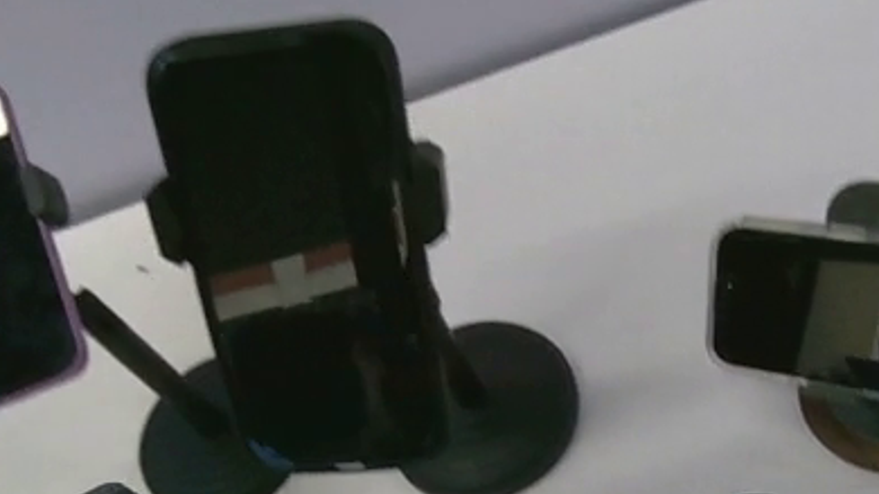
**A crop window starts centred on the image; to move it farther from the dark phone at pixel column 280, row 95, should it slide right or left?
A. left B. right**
B.

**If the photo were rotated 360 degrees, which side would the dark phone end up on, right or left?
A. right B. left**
B.

